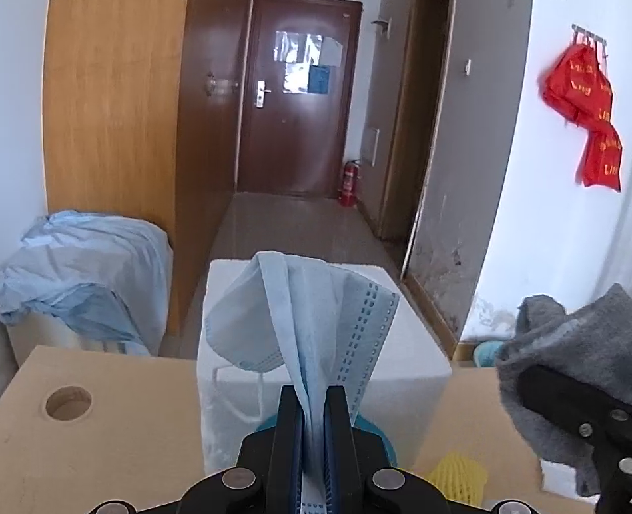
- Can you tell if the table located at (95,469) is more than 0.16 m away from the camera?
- yep
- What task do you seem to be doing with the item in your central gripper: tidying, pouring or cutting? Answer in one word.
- Tidying
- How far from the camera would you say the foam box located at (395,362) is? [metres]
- about 0.28 m
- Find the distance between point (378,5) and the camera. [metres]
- about 3.45 m
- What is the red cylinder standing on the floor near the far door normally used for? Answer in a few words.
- Putting out fires
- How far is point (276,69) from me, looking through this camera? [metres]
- about 3.63 m
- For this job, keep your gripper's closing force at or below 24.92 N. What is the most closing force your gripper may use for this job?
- 24.92 N
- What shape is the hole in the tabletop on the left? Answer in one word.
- Round
